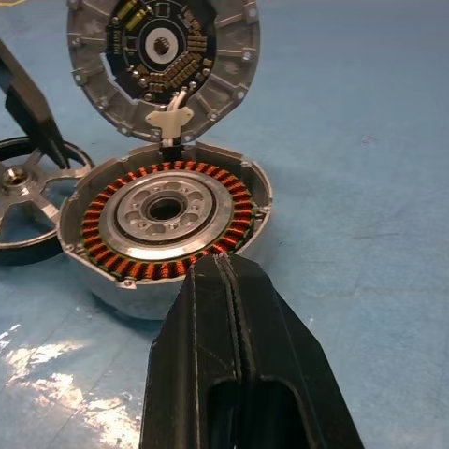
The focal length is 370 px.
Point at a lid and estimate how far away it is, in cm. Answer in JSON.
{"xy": [149, 56], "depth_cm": 18.5}
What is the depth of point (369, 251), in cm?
17.3
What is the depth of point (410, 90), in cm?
26.7
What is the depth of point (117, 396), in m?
0.142
